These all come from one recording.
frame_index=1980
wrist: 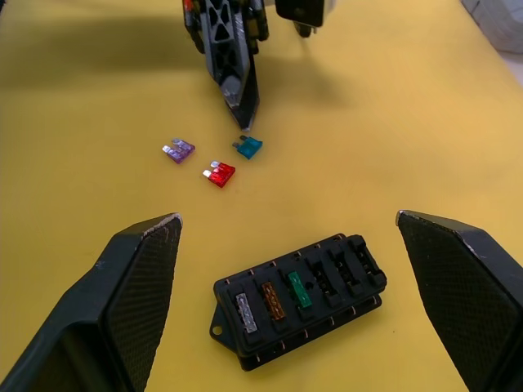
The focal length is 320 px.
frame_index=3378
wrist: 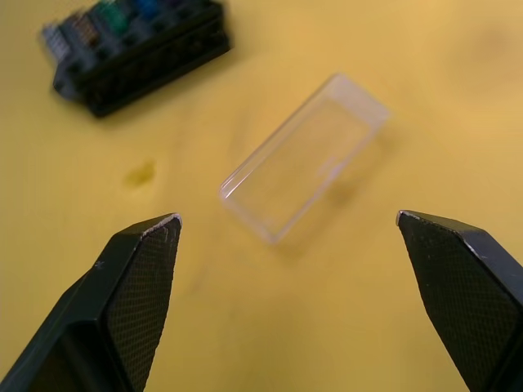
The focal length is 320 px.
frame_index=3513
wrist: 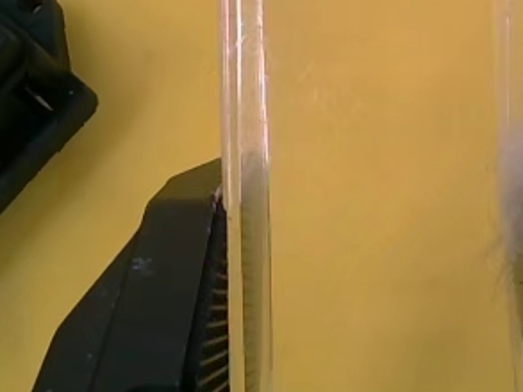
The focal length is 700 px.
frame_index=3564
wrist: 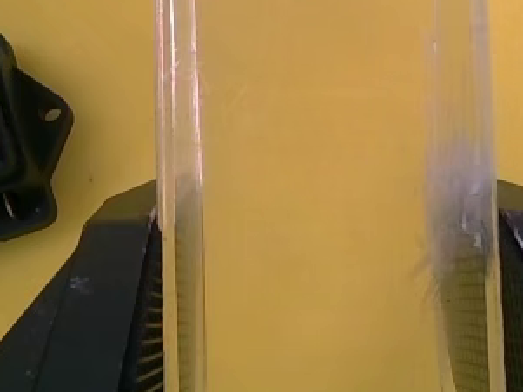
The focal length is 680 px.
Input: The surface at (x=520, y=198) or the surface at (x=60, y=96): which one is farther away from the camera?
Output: surface at (x=60, y=96)
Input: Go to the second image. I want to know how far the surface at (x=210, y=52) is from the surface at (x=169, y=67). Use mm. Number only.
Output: 25
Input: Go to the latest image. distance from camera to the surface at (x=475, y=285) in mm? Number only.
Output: 83
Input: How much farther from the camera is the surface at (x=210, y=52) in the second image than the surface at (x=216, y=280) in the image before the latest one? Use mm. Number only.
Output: 112
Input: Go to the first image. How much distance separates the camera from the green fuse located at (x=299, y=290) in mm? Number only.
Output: 175
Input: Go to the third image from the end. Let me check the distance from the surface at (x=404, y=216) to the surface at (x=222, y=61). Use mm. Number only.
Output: 146
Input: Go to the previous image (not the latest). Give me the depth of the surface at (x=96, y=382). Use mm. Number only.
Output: 63
